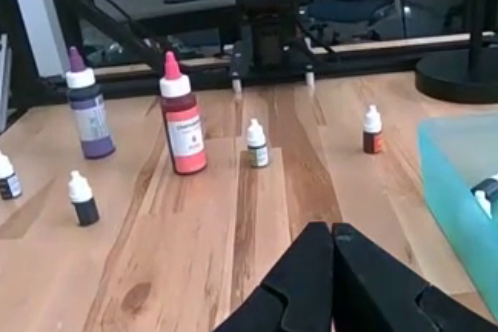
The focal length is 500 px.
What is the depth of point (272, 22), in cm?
72.4
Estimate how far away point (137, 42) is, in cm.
76.0
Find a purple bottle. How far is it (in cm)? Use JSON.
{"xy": [85, 96], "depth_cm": 53.0}
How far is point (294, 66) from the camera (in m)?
0.744
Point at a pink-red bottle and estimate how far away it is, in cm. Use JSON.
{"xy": [177, 102], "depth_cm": 47.5}
